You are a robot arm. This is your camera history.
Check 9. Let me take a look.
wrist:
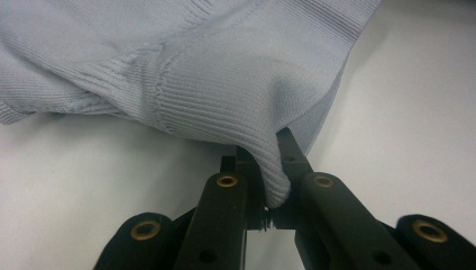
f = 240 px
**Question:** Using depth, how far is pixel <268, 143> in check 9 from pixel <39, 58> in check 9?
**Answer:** 12.6 cm.

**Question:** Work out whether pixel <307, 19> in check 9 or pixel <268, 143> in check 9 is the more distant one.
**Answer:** Pixel <307, 19> in check 9.

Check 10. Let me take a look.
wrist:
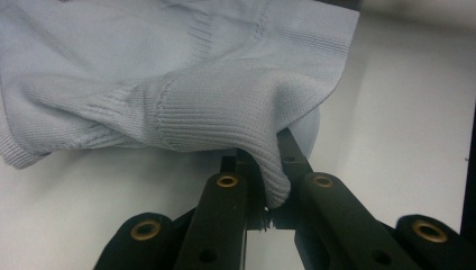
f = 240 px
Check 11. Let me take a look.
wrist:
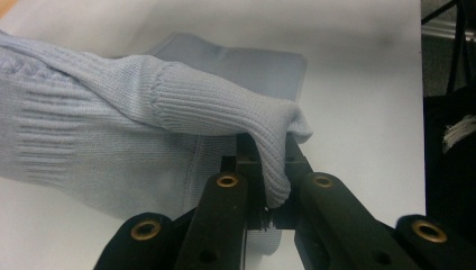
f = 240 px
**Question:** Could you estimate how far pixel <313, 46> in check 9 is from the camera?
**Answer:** 14.8 cm.

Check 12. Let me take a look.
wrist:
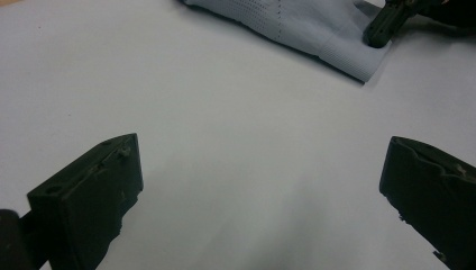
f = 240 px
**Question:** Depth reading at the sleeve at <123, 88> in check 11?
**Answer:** 11.5 cm.

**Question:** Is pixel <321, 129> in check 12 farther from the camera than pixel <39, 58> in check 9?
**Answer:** Yes.

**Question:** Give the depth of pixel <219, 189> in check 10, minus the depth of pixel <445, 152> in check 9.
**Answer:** -6.6 cm.

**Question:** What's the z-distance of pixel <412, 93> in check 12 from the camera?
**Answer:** 23.6 cm.

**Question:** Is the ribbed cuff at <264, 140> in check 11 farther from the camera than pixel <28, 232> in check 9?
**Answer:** No.

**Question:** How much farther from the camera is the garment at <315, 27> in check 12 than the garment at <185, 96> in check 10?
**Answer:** 16.4 cm.

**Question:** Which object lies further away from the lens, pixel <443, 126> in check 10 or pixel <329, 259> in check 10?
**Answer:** Pixel <443, 126> in check 10.

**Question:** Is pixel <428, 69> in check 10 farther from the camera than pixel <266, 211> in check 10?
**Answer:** Yes.

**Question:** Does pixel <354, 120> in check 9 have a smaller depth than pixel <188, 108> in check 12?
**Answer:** Yes.

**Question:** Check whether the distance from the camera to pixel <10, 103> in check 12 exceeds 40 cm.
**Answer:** No.

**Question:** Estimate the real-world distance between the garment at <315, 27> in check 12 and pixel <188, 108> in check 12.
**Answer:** 16.4 cm.

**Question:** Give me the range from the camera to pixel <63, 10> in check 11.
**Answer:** 32.4 cm.

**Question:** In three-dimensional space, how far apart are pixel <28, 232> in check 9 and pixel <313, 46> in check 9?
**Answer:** 18.0 cm.

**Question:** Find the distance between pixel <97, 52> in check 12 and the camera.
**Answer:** 24.5 cm.

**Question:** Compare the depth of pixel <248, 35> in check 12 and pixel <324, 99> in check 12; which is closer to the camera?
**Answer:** Pixel <324, 99> in check 12.

